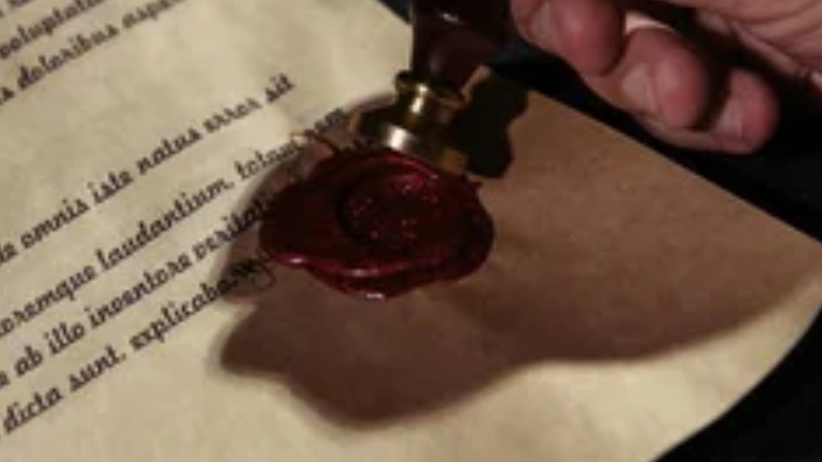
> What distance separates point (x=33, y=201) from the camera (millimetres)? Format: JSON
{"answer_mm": 633}
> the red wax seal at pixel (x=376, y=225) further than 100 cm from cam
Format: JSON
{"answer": false}
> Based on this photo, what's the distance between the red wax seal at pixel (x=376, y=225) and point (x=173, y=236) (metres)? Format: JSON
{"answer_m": 0.040}
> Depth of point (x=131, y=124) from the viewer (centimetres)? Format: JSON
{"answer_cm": 64.4}
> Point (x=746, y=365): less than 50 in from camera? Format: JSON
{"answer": true}
